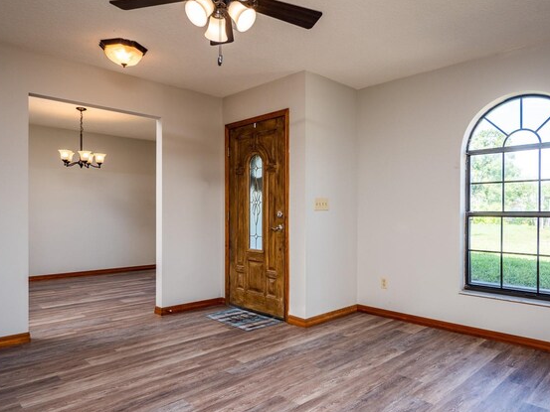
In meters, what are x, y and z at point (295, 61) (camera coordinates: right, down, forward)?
(0.21, -1.42, 3.87)

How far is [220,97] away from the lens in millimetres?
5166

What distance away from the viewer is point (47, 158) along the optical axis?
7091 millimetres

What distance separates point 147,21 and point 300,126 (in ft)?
5.74

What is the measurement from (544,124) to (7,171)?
480cm

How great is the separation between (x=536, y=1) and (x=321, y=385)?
3075 millimetres

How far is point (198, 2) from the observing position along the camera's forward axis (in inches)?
82.6

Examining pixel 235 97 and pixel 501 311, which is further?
pixel 235 97

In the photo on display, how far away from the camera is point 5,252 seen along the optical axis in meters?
3.55

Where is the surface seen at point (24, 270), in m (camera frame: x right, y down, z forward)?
(-2.29, 0.59, 3.64)

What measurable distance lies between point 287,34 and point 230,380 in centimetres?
277

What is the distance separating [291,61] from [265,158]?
1.17 m

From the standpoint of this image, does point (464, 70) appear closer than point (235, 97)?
Yes

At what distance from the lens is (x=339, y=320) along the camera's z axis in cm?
430

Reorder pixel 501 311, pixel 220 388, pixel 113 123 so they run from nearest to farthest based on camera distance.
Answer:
pixel 220 388 → pixel 501 311 → pixel 113 123

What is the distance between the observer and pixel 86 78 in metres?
4.06

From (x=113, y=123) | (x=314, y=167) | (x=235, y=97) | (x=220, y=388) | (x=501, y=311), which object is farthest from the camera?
(x=113, y=123)

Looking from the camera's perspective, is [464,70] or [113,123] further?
[113,123]

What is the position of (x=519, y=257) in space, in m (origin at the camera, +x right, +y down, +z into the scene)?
(2.28, 0.48, 3.55)

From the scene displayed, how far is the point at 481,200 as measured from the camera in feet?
12.5

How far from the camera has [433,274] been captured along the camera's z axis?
4038 millimetres

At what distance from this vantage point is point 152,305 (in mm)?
5077

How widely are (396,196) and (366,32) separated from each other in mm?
1844
